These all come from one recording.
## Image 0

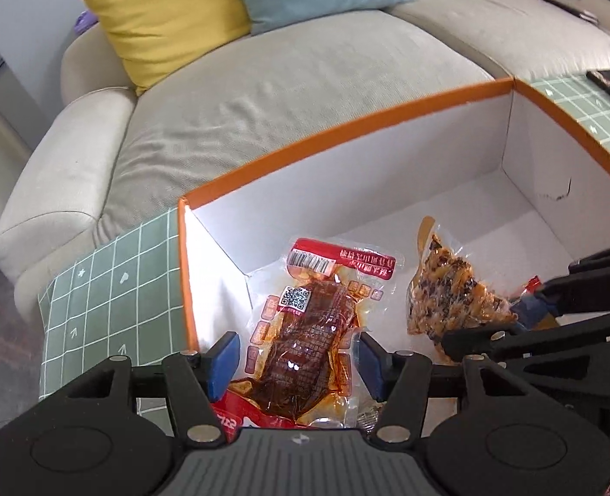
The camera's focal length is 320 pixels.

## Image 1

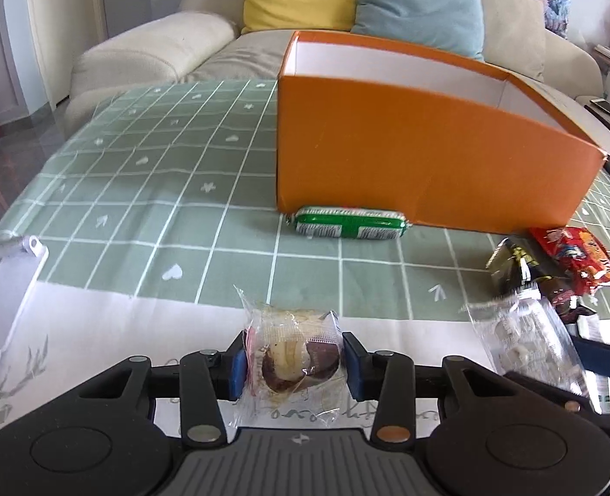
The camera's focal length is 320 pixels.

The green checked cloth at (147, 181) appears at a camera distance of 11 in.
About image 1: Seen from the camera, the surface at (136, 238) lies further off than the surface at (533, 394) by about 7 in.
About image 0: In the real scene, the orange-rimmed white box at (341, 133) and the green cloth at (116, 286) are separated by 12 in, point to point.
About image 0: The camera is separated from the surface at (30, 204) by 18 in.
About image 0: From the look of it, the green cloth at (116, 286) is 14 in from the camera.
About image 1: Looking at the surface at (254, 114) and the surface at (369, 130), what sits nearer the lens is the surface at (369, 130).
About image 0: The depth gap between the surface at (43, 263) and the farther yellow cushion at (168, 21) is 7 in.
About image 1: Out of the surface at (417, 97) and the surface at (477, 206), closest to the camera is the surface at (417, 97).
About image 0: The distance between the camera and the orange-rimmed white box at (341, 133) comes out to 8 in.
